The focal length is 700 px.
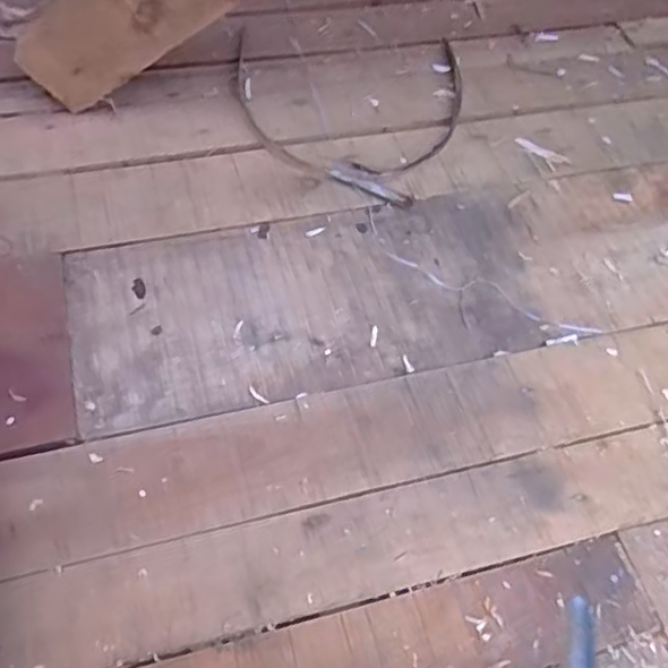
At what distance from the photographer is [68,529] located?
0.497 metres

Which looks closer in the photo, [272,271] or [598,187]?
[272,271]

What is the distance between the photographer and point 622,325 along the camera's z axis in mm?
646

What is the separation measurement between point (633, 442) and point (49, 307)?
506 mm

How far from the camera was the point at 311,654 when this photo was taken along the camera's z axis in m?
0.463

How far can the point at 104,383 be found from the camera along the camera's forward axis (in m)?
0.578

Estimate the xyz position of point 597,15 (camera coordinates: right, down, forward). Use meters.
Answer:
(0.366, -0.443, 0.972)

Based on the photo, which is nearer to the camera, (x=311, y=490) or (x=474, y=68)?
(x=311, y=490)

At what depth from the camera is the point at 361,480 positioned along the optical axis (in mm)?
536

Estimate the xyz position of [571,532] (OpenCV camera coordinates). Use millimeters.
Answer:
(178, 149, 524)

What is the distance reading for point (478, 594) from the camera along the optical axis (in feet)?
1.607

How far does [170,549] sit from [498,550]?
0.778ft

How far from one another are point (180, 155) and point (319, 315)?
0.259 meters

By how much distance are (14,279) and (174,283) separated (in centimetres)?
14.1

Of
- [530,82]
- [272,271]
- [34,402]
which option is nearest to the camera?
[34,402]

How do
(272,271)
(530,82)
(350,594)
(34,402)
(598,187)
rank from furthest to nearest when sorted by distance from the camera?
(530,82) → (598,187) → (272,271) → (34,402) → (350,594)

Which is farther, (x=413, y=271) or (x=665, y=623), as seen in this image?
(x=413, y=271)

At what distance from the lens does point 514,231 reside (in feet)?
2.330

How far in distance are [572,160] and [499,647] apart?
1.758ft

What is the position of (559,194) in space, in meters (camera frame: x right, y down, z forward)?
(0.240, -0.148, 0.741)

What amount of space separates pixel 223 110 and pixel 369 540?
0.520 m

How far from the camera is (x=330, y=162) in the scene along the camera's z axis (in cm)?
73.8

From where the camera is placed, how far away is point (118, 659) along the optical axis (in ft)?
1.495
